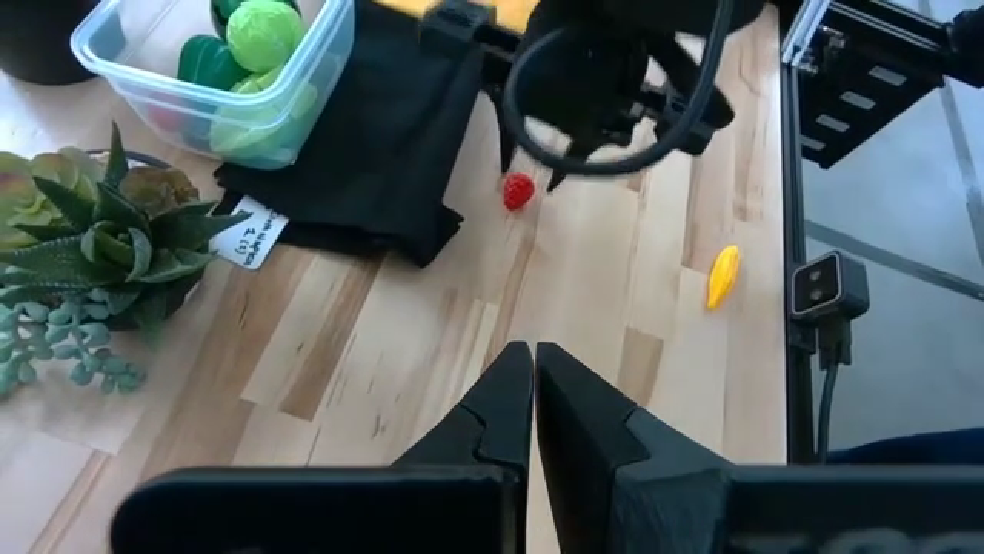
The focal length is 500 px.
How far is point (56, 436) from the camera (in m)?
0.26
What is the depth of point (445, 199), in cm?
38.1
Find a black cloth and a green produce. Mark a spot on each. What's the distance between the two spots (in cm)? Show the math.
Black cloth: at (357, 193), depth: about 35.4 cm
Green produce: at (209, 68), depth: about 33.4 cm
Offset in the image plane: about 12.5 cm
Depth offset = 35.4 - 33.4 = 2.0 cm
Total distance = sqrt(offset in the image plane^2 + depth offset^2) = sqrt(12.5^2 + 2.0^2) = 12.7 cm
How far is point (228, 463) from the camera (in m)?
0.28
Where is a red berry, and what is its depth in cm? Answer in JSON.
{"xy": [520, 190], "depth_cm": 38.5}
